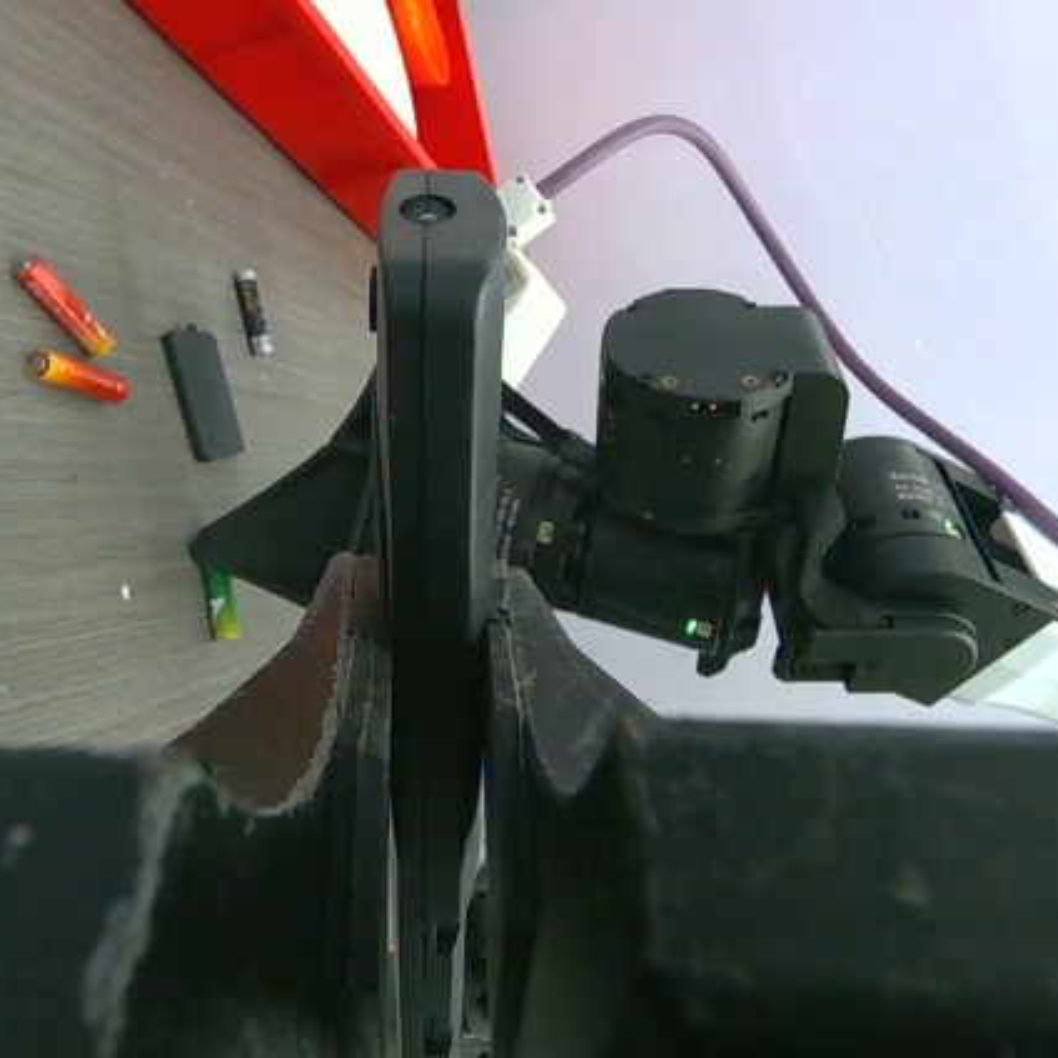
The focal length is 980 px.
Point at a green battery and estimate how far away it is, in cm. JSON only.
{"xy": [220, 590], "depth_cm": 39.7}
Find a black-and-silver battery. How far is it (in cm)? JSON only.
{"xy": [253, 320], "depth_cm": 48.5}
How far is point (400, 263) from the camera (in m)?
0.090
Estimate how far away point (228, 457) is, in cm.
43.1
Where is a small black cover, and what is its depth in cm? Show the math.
Position in the image: (188, 348)
Endpoints: (185, 328), (221, 458)
Apparent span = sqrt((221 - 185)^2 + (458 - 328)^2) = 135 px
Real span: about 5.8 cm
Distance from the camera = focal length * real span / apparent span = 980 * 5.8 / 135 = 42.1 cm
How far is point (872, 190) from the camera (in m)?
0.812
